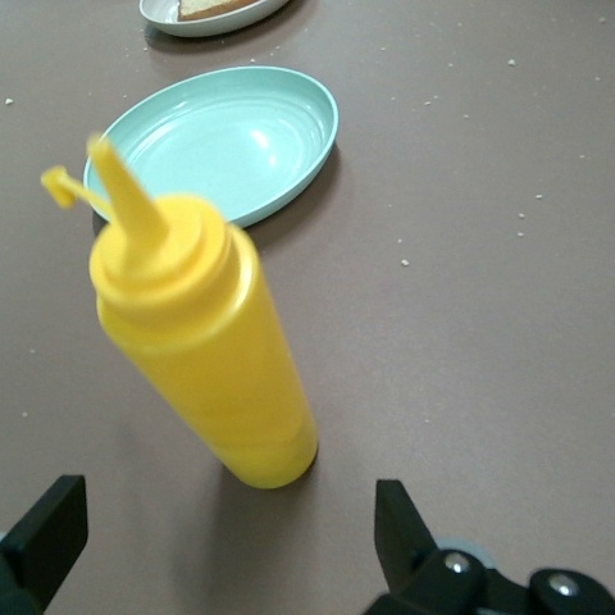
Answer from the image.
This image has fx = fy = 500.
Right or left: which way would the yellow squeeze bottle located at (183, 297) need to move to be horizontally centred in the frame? right
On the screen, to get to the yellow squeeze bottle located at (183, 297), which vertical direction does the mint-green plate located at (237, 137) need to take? down
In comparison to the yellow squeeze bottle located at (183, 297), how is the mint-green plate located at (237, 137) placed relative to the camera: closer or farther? farther
